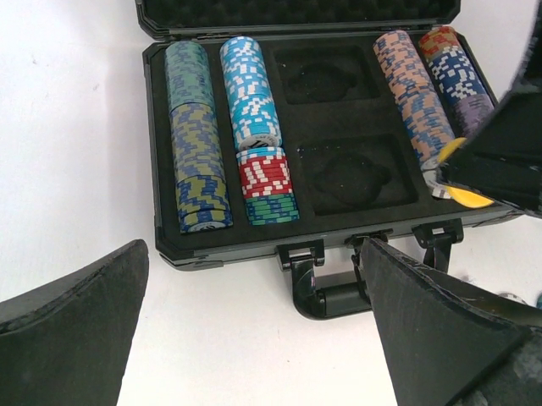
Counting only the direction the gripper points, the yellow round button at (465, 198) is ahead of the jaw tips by 7.6 centimeters.
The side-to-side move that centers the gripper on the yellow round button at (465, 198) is 14.0 centimeters to the right.
